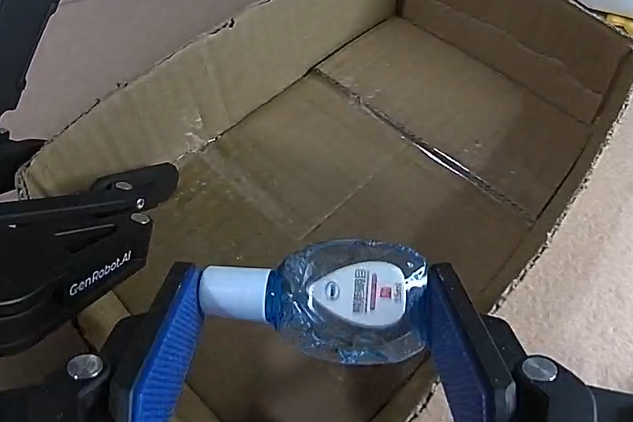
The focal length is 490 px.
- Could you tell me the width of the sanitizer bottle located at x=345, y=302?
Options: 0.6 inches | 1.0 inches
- 1.0 inches
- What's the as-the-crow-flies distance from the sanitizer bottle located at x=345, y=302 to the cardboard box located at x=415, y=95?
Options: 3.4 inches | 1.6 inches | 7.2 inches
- 7.2 inches
